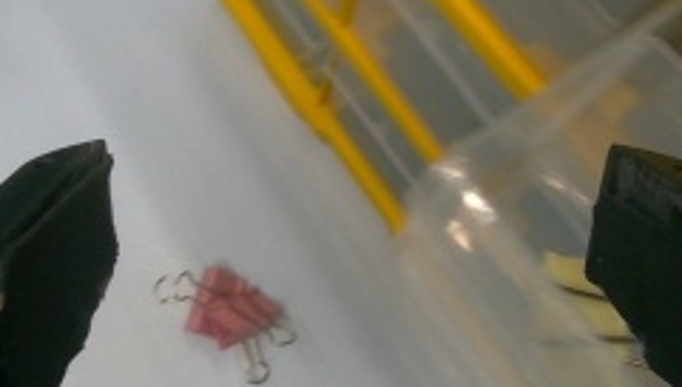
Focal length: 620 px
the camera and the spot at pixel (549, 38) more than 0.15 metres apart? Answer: Yes.
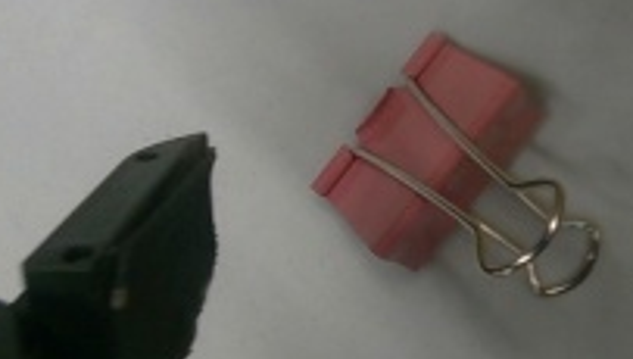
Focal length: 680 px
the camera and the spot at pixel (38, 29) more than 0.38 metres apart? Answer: No.
